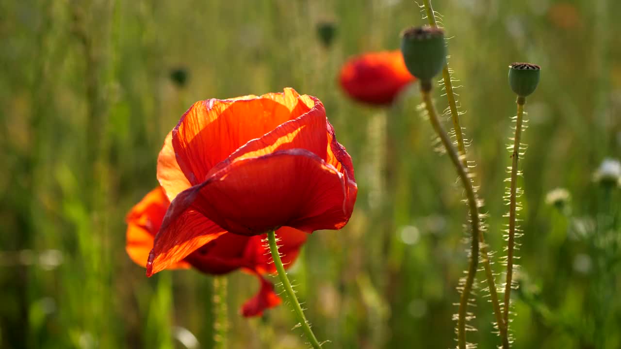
What is the longest dimension of the poppy petal seen at <274, 194>?
[A] 5 cm
[B] 3 cm
Answer: A
